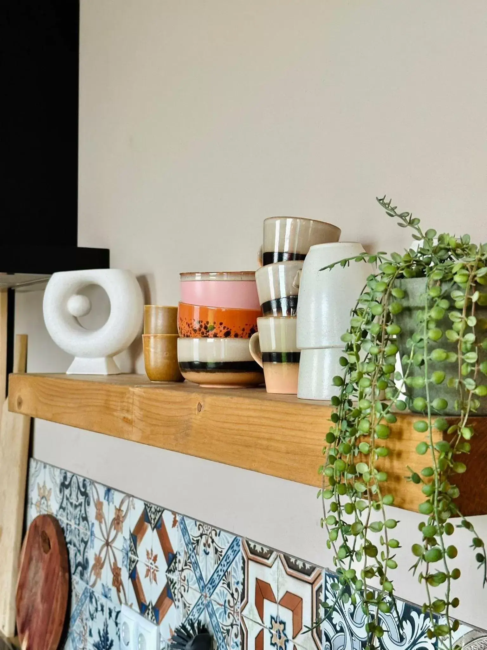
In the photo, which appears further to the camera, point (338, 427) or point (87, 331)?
point (87, 331)

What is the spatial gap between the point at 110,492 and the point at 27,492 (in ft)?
1.90

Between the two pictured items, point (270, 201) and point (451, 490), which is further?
point (270, 201)

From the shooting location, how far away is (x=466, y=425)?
20.8 inches

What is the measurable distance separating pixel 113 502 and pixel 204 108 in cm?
89

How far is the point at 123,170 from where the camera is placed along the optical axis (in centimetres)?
152

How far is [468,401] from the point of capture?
52 cm

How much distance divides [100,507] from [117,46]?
1076mm

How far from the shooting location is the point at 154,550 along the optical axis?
1414mm

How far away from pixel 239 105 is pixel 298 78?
163 mm

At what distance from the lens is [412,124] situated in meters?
0.83

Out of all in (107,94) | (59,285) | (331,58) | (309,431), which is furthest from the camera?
(107,94)

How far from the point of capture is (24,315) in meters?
2.29

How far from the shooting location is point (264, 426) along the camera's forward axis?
0.69m

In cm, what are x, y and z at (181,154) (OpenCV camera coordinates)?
(-12, -33, 131)

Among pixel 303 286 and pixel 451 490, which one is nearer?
pixel 451 490

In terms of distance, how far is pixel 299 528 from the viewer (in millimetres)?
1034

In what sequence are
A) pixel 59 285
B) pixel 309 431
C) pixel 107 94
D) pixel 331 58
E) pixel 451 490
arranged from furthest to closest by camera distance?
pixel 107 94, pixel 59 285, pixel 331 58, pixel 309 431, pixel 451 490

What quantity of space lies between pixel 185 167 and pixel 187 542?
716 mm

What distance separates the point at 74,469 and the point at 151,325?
31.5 inches

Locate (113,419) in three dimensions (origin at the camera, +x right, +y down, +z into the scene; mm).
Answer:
(-188, 137, 985)

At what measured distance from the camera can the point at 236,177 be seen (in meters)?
1.16

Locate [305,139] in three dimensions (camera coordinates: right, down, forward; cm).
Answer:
(9, -27, 100)
